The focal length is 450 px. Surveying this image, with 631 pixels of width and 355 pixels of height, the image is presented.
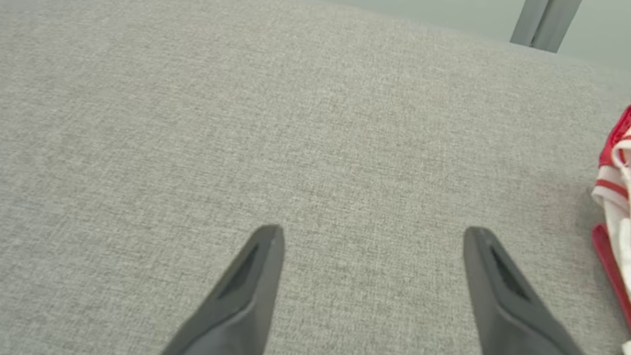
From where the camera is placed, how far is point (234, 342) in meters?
0.08

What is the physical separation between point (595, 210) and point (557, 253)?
0.142 ft

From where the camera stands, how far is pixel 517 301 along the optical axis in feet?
0.25

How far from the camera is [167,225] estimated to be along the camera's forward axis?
0.18 meters

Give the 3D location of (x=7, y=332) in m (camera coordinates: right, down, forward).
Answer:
(-0.098, 0.050, 0.146)

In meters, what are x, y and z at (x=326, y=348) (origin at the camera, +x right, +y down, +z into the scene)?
(0.004, 0.058, 0.149)

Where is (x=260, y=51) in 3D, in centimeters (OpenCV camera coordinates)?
(-3.3, -7.9, 29.6)

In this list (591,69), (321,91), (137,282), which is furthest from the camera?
(591,69)

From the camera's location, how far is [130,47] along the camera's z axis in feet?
0.94

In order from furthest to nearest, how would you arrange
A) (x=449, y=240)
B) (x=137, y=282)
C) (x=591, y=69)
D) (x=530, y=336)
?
(x=591, y=69), (x=449, y=240), (x=137, y=282), (x=530, y=336)

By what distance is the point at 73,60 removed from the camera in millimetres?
270

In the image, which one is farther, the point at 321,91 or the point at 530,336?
the point at 321,91

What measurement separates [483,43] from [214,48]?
0.21 meters

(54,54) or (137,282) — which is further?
(54,54)

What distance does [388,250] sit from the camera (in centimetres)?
18.1

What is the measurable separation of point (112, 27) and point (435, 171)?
0.23 meters

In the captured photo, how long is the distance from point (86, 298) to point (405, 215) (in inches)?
5.01

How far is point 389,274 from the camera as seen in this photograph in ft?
0.56

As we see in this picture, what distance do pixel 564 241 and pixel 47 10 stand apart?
1.138 ft

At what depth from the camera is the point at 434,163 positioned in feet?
0.74

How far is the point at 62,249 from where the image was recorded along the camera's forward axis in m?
0.17

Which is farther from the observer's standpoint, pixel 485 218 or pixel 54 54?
pixel 54 54

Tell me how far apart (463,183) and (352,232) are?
0.07m
